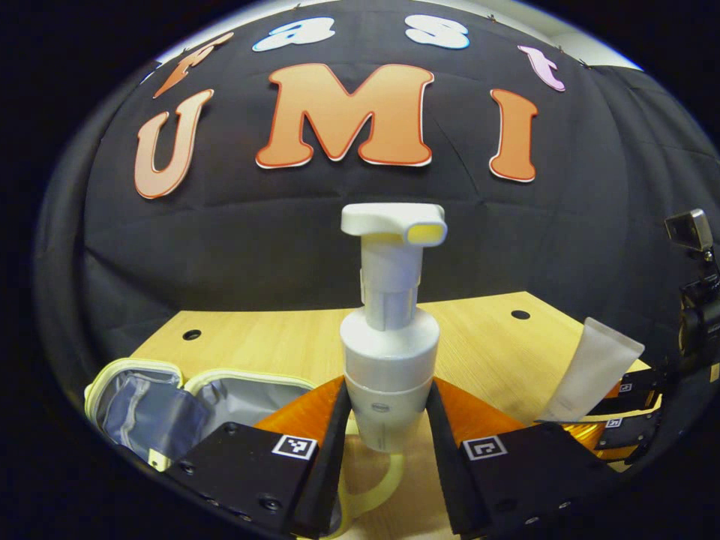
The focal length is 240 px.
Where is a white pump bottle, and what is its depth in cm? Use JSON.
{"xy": [388, 331], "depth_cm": 9.4}
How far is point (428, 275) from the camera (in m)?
0.65
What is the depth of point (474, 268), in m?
0.66
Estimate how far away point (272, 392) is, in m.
0.29
